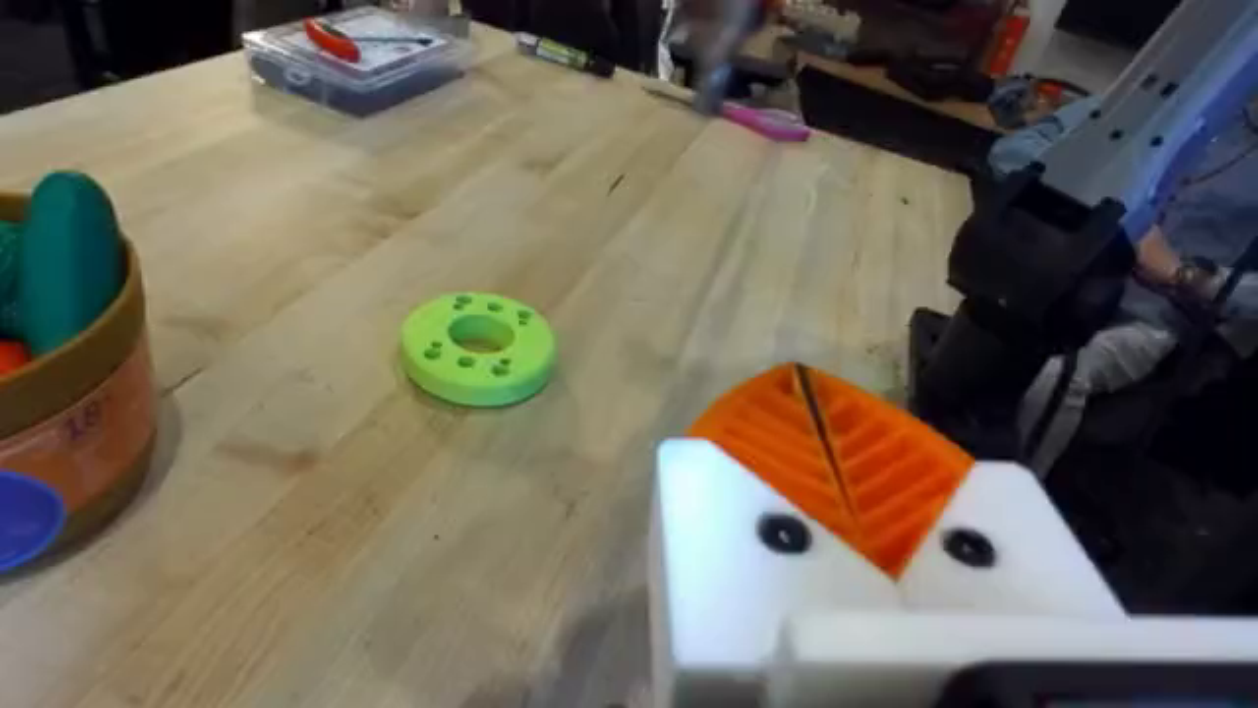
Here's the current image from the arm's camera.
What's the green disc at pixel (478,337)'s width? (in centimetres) 8.6 cm or so.
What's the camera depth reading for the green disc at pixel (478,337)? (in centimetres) Depth: 43.3 cm.
